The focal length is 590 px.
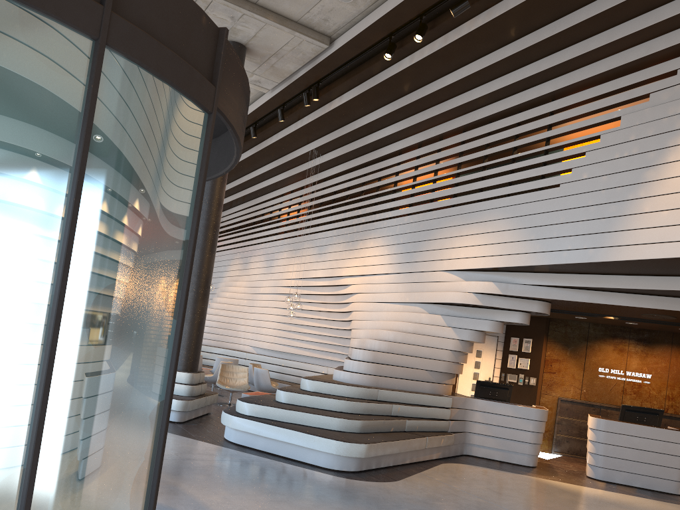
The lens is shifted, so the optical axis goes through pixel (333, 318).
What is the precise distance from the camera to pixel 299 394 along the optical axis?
7981 mm

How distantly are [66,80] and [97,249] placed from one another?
0.57 metres

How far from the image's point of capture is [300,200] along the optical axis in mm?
14677

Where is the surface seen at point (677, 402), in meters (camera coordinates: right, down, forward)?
(6.16, 1.51, 10.48)

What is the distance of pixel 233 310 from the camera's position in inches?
657

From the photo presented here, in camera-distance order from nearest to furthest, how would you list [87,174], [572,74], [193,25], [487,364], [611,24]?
[87,174] < [193,25] < [611,24] < [572,74] < [487,364]

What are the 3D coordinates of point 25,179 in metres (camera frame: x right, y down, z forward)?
(-0.99, -0.45, 1.89)

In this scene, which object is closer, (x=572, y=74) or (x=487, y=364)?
(x=572, y=74)

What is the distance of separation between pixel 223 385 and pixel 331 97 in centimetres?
574

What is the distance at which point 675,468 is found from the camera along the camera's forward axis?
8441mm

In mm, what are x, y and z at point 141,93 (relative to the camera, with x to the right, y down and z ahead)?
(-721, -842, 2197)

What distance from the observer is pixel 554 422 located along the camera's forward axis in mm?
11015

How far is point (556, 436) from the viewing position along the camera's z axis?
35.9ft

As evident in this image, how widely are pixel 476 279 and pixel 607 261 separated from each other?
7.47 ft

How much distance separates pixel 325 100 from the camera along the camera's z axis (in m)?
11.0

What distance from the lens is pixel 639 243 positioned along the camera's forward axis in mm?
6622

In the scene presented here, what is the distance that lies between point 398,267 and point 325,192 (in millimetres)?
3855

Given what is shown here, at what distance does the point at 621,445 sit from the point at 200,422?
246 inches

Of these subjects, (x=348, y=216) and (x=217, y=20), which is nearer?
(x=217, y=20)

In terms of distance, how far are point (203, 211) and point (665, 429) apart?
7623 mm

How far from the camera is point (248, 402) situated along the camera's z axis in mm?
7646

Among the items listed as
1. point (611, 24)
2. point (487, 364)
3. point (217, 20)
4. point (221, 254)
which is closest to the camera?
point (611, 24)

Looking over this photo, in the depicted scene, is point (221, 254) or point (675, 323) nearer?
point (675, 323)
